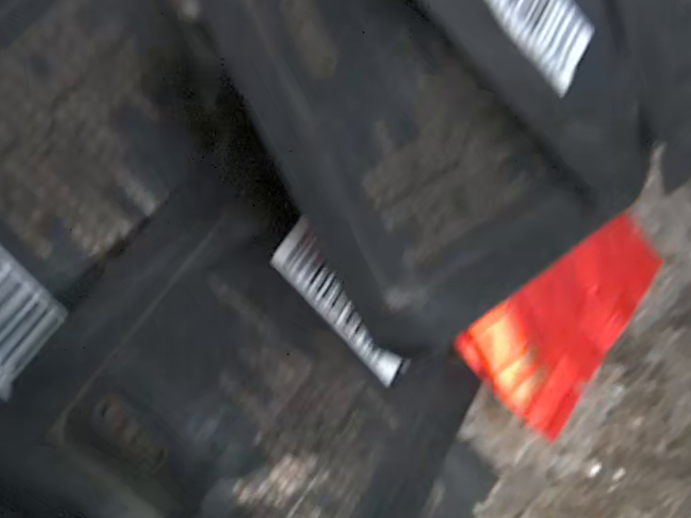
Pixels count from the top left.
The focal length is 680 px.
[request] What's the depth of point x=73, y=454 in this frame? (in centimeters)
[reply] Its depth is about 10.5 cm.
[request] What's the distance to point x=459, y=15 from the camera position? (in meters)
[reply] Maybe 0.131 m.
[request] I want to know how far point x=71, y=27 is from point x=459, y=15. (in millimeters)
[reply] Just about 69 mm.
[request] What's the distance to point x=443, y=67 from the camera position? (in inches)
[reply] 5.2 in or so.
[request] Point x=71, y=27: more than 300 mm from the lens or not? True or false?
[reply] False
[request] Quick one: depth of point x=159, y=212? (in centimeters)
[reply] About 12.1 cm.
